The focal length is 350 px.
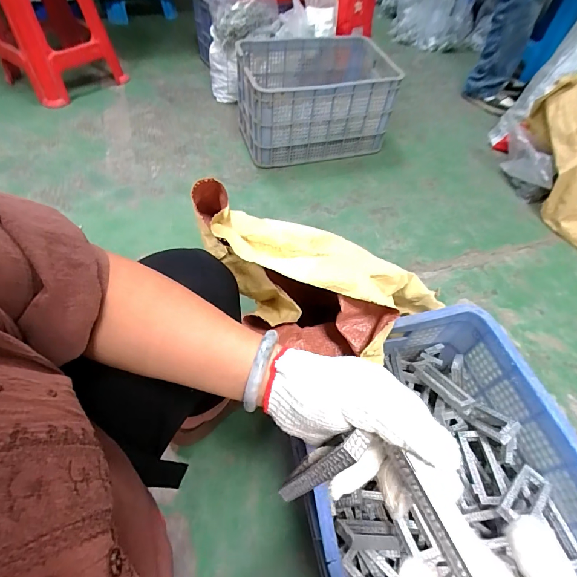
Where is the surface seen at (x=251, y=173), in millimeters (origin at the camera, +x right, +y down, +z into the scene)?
(-130, -408, 1231)

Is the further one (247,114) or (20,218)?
(247,114)

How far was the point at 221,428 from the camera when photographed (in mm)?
734

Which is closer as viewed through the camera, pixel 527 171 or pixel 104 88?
pixel 527 171

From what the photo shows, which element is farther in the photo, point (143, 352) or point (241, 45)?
point (241, 45)

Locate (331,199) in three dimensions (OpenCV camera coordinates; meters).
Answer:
(0.147, -0.304, 1.177)

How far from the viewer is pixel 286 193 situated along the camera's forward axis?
1184 millimetres

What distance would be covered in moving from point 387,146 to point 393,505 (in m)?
1.426

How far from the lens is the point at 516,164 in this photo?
125.2cm

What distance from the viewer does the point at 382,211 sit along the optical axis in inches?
45.88

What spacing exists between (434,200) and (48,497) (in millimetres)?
1306

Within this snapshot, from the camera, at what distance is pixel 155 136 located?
1.301m

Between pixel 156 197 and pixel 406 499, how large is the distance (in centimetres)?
113.3

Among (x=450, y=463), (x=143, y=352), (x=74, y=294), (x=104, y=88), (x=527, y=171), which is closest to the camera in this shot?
(x=450, y=463)

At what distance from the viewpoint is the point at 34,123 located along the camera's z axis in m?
1.341

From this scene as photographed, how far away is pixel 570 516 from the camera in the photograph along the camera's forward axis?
48.2 centimetres

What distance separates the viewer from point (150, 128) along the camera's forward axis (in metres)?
1.316

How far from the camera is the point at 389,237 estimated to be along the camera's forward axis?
109.5cm

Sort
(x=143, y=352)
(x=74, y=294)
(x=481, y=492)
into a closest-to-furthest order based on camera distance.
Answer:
(x=74, y=294) < (x=143, y=352) < (x=481, y=492)

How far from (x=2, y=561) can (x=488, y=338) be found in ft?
2.087

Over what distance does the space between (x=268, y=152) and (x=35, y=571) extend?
3.993 feet

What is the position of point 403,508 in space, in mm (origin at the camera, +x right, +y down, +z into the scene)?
(77, 148, 231)

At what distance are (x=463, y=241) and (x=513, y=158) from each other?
0.460 meters
